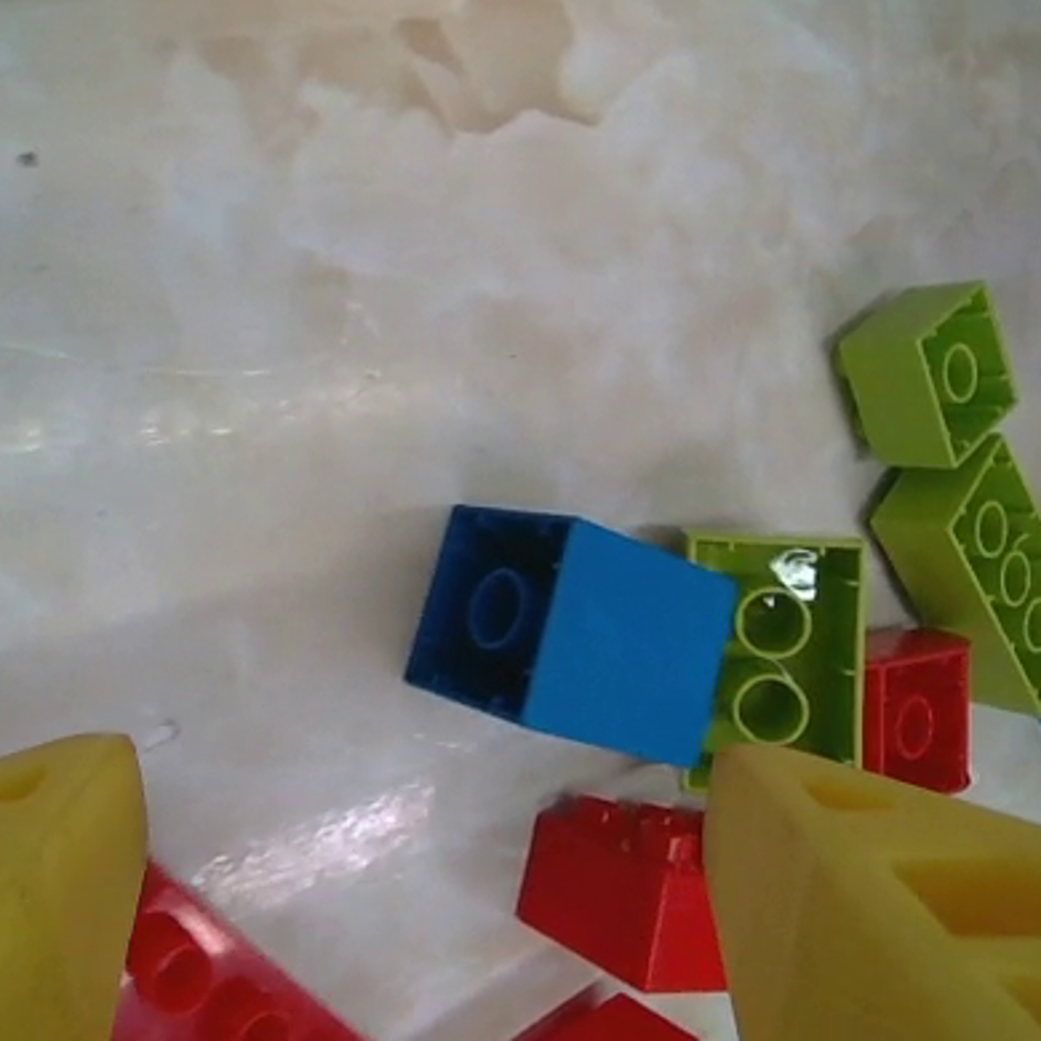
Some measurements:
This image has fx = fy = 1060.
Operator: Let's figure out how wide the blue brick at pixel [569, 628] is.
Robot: Approximately 3.1 centimeters.
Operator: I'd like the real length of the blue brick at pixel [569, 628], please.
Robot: Approximately 5.0 centimeters.
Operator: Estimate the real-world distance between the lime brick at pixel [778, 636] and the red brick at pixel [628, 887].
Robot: Approximately 5.4 centimeters.
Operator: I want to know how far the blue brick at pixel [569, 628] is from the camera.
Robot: Approximately 15.6 centimeters.
